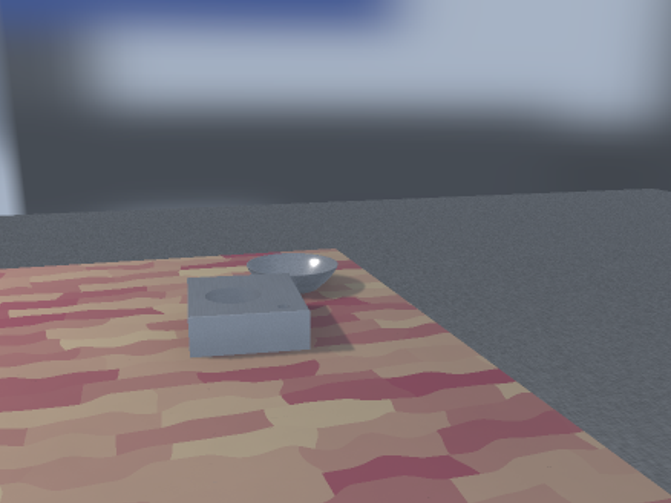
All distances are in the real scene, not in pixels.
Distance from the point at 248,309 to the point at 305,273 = 18.6 centimetres
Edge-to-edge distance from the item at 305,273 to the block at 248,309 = 1.5 centimetres
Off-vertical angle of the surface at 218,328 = 0 degrees
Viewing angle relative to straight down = 77 degrees
